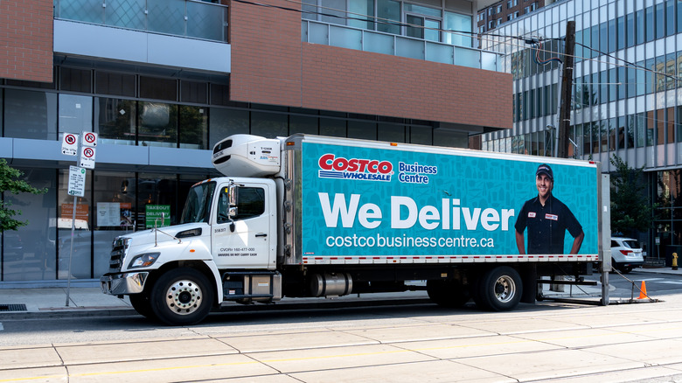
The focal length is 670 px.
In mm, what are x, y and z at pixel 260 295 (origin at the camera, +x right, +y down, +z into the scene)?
(-1513, 1938, 12562)

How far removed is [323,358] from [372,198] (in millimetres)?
5154

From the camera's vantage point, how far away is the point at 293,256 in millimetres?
12633

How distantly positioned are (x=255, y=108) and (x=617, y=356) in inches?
603

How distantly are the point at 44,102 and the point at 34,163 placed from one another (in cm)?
186

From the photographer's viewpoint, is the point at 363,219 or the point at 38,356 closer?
the point at 38,356

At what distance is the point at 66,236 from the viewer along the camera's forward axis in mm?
19672

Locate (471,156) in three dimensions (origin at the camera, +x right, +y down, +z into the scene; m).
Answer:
(2.83, -0.75, 14.52)

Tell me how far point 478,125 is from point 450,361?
16.6 m

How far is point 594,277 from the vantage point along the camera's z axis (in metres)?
28.2

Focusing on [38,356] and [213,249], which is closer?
[38,356]

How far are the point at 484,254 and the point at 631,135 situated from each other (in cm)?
3695

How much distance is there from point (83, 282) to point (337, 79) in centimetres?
985

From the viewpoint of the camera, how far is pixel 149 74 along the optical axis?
67.5 ft

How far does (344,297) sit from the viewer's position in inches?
711

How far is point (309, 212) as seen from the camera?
41.6 ft

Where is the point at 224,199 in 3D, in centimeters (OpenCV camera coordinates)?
(-215, 15, 1239)

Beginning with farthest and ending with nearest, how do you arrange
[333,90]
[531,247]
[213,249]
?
[333,90] > [531,247] > [213,249]

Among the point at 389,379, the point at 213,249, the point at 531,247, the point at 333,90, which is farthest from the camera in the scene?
the point at 333,90

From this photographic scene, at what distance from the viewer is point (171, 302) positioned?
11.8 m

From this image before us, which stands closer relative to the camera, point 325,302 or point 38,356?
point 38,356

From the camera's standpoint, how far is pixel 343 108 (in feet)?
71.1

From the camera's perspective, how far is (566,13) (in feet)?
175
